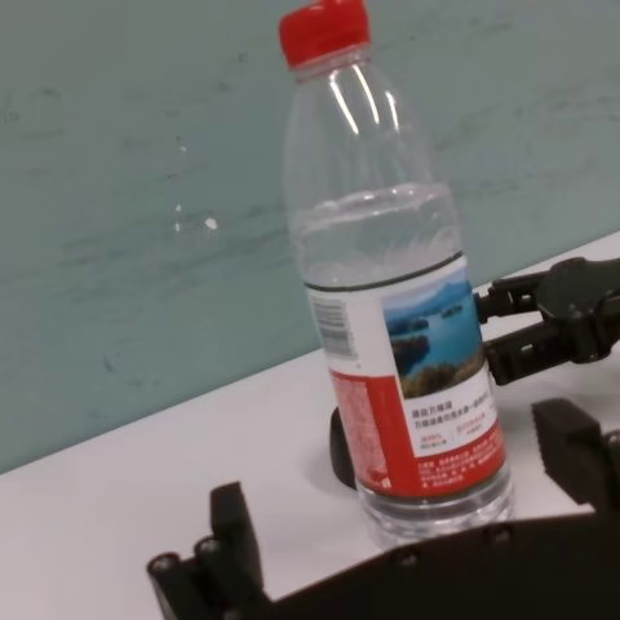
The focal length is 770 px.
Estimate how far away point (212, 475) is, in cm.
45.7
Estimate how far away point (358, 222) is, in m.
0.28
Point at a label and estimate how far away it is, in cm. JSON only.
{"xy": [403, 341], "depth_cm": 28.7}
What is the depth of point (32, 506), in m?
0.48
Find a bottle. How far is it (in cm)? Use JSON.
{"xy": [371, 213], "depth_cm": 27.8}
